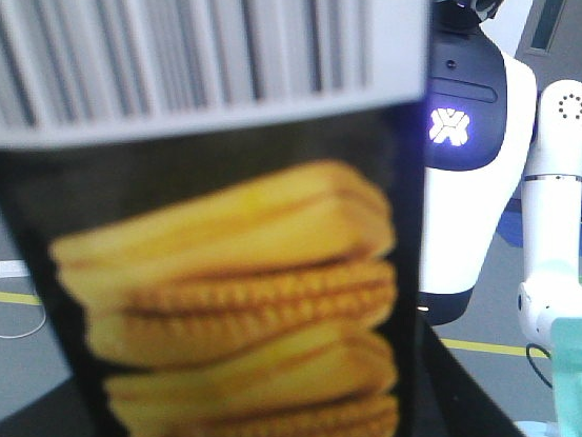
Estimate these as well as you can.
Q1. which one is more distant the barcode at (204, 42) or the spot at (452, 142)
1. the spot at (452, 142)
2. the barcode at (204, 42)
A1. 1. the spot at (452, 142)

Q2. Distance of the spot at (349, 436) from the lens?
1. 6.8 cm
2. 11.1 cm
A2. 1. 6.8 cm

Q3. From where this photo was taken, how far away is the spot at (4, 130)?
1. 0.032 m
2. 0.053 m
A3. 2. 0.053 m

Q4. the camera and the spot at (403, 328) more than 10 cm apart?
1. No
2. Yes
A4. 1. No

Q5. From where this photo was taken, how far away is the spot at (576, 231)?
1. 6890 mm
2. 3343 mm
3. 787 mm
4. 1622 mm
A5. 3. 787 mm

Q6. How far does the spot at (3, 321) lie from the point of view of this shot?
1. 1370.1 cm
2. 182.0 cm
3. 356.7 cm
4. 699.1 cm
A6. 2. 182.0 cm

